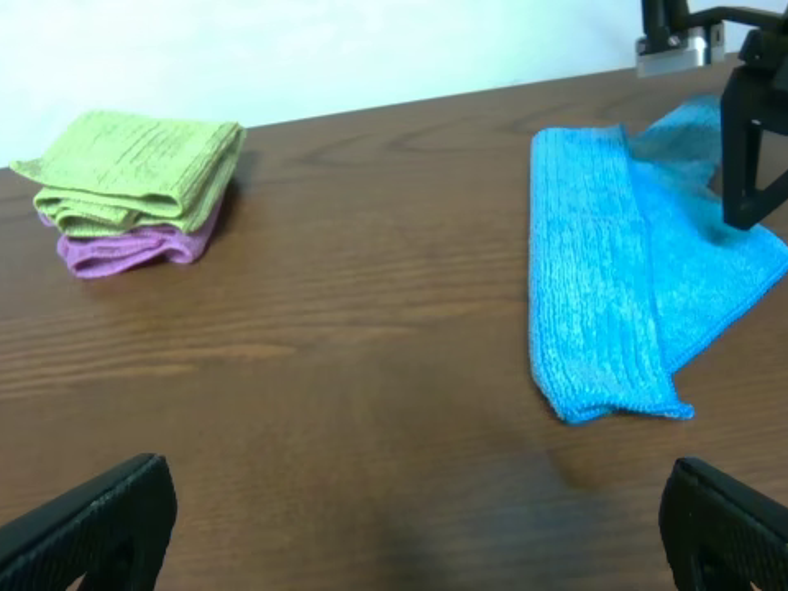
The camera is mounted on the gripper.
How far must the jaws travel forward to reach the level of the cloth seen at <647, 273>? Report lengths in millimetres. Roughly 226 mm.
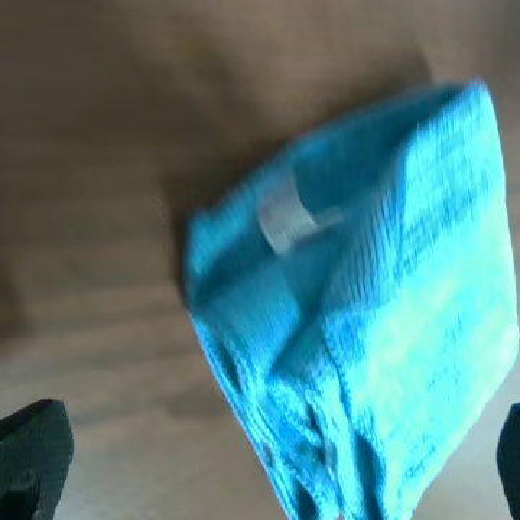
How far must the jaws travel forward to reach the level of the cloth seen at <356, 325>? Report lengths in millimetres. Roughly 41 mm.
